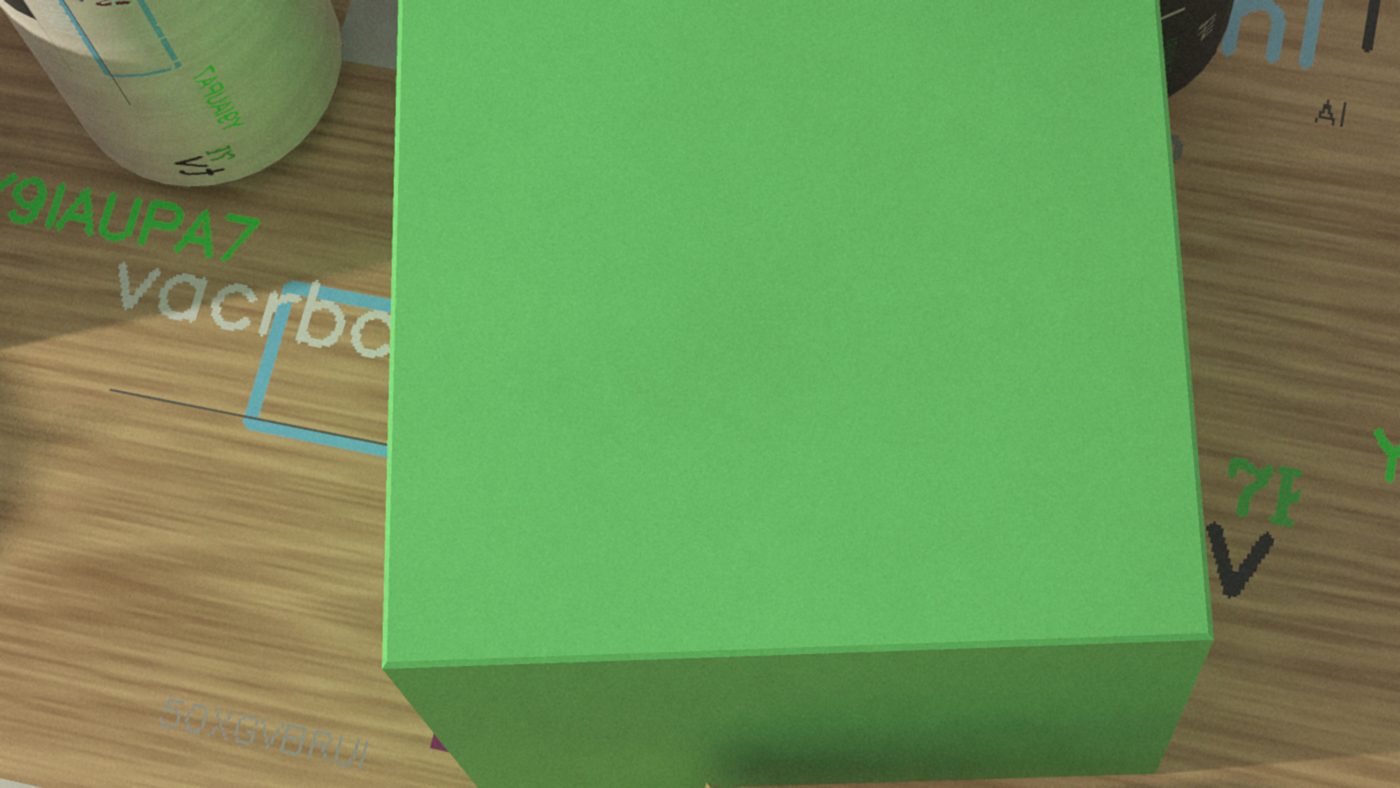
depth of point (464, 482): 37.9 centimetres.
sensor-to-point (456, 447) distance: 38.1 centimetres.
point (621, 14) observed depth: 40.2 centimetres.
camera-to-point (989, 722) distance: 41.0 centimetres.
